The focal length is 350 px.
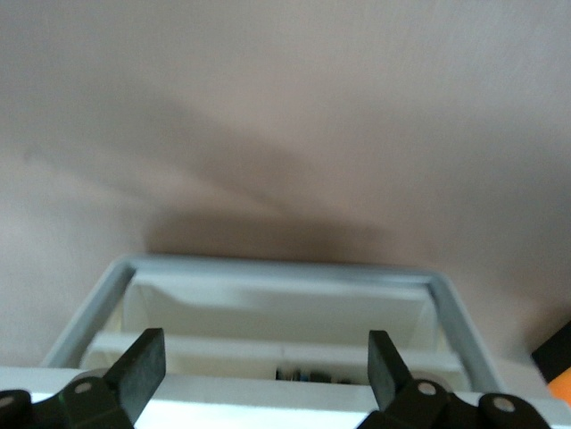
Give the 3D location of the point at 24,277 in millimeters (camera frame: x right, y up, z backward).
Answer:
(-261, -59, -339)

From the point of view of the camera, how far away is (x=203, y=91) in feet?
0.749

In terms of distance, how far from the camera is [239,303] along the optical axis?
30.3cm

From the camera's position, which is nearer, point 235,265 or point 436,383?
point 436,383

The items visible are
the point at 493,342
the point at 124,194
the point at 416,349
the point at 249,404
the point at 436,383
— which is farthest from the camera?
the point at 493,342

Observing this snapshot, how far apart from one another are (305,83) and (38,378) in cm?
22.7

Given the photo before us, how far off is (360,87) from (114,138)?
0.178m

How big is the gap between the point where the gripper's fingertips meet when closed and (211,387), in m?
0.035

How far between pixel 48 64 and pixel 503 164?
0.315 m

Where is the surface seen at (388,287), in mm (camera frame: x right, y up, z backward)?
(83, -57, -287)

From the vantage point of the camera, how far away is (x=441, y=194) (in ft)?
0.841

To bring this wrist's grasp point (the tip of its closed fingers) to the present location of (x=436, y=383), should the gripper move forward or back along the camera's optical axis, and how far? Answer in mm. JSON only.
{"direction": "back", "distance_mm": 58}

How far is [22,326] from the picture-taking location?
38.3 centimetres

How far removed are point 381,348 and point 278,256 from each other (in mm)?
175

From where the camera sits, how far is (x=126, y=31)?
21.2cm

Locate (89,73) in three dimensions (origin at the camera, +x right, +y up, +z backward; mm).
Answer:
(-132, 96, -227)

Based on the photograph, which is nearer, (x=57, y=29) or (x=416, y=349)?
(x=57, y=29)

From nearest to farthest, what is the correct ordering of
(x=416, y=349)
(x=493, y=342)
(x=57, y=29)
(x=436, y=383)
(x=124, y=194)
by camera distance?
(x=436, y=383), (x=57, y=29), (x=124, y=194), (x=416, y=349), (x=493, y=342)

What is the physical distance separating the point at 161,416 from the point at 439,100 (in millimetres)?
242

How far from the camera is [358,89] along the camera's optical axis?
0.221 m

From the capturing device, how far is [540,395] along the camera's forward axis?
1.243 feet

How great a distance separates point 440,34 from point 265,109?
114mm

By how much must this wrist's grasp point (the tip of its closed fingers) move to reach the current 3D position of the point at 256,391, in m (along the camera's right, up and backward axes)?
(-0.005, -0.023, -0.006)

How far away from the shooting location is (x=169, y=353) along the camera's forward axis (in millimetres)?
233

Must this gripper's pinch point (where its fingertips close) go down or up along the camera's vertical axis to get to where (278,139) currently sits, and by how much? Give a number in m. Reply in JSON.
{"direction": "up", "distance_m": 0.117}

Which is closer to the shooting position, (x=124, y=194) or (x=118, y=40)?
(x=118, y=40)

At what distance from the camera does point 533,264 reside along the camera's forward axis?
11.21 inches
